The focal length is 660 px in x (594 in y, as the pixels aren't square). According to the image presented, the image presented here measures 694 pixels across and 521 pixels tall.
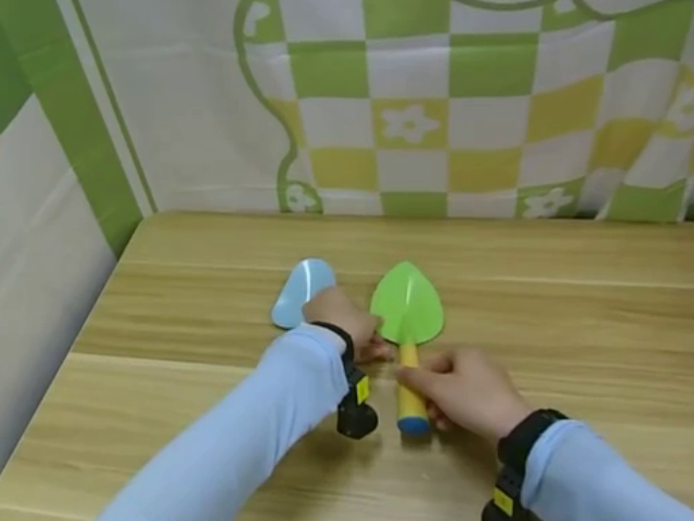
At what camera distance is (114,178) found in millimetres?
751

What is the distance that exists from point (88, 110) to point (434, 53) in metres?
0.372

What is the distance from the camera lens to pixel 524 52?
2.024ft

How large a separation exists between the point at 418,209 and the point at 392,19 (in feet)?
0.876

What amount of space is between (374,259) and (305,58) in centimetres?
25.7

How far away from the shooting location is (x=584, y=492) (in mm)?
441

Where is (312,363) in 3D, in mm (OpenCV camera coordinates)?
(-27, 84, 496)

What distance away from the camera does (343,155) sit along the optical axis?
2.317 feet

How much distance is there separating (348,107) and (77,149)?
0.300 m

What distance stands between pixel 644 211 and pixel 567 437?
378mm

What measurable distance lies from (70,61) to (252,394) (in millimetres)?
432

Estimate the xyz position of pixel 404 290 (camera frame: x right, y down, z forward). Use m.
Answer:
(0.056, 0.032, 0.671)

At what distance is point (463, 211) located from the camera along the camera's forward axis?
2.539ft

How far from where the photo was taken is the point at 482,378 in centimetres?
52.3

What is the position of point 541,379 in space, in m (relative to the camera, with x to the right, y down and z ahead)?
(0.173, 0.117, 0.628)

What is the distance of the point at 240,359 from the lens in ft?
2.140

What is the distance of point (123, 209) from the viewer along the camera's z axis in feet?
2.563

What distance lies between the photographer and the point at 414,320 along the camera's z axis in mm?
658
